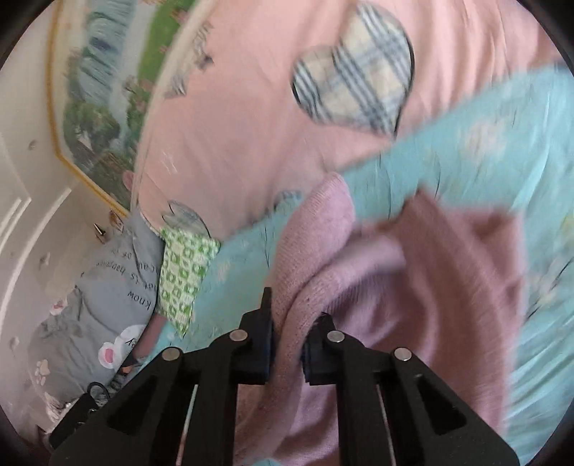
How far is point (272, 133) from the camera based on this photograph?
329 mm

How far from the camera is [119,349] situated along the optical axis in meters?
0.498

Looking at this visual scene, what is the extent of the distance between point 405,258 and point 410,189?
94 mm

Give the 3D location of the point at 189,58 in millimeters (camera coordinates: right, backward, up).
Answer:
(-173, -273, 321)

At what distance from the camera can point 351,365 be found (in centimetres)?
6.1

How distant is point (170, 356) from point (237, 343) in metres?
0.026

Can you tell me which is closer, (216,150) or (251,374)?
(251,374)

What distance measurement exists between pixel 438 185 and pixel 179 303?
2.408 ft

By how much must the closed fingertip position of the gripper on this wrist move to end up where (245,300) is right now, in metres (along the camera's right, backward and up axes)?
(-0.078, -0.276, -0.086)

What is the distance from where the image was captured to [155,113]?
1.896ft

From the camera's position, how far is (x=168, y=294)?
665mm

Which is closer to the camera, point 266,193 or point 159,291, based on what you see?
point 266,193

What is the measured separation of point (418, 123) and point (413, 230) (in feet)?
0.602

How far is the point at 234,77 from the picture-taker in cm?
26.5

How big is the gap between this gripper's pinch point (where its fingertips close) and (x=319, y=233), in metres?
0.048

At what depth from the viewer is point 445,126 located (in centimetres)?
19.5

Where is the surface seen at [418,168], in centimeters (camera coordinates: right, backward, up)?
(15.5, -21.6, 8.0)

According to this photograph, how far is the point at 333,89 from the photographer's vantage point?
0.253 m

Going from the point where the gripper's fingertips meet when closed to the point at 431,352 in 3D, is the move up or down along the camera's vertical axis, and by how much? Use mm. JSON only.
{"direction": "down", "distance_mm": 43}

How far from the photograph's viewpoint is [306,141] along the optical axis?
32.8 centimetres

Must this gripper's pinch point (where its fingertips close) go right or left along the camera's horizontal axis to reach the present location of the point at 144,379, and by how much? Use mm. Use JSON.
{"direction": "left", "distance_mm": 48}

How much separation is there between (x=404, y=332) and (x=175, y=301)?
69.9cm

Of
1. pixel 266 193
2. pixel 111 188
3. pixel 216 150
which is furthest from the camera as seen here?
pixel 111 188

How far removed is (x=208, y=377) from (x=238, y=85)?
35.3 centimetres

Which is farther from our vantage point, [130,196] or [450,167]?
[130,196]

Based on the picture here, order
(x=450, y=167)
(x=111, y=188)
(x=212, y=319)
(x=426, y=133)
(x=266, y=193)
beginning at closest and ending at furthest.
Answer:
(x=450, y=167) → (x=426, y=133) → (x=266, y=193) → (x=212, y=319) → (x=111, y=188)

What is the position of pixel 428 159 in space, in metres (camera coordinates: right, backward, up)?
(0.166, -0.207, 0.089)
